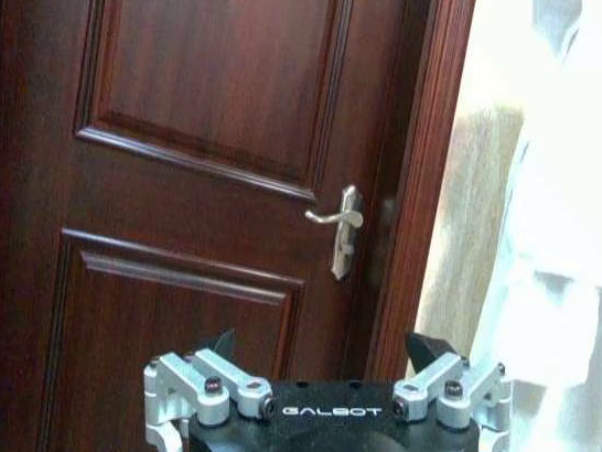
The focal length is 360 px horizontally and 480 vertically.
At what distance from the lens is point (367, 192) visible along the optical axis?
751mm

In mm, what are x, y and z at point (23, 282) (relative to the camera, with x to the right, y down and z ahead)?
(-480, 74, 623)

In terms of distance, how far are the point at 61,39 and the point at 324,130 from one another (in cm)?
47.4

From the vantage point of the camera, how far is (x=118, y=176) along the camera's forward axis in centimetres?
64.1

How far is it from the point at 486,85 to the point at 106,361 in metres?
0.828

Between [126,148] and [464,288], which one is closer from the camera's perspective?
[126,148]

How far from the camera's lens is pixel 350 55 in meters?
0.716

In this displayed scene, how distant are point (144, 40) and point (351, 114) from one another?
397mm

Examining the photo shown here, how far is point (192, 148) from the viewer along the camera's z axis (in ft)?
2.188

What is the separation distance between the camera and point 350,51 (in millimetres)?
714

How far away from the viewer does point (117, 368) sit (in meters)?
0.677

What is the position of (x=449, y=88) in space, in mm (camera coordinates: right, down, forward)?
(274, -190, 656)

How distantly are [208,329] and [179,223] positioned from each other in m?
0.167

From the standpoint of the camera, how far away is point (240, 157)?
69.0 centimetres

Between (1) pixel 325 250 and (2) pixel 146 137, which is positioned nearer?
(2) pixel 146 137

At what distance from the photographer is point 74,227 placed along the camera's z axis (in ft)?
2.076
